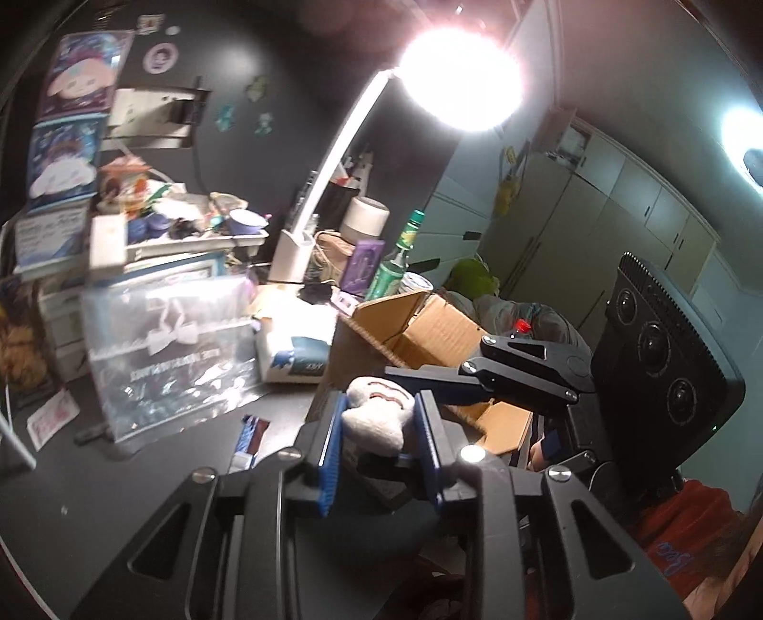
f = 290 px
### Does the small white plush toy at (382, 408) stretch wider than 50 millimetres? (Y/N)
N

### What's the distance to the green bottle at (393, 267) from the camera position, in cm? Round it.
53 centimetres

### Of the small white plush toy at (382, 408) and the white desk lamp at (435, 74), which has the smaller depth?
The small white plush toy

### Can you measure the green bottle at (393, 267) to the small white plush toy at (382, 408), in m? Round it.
0.44 metres

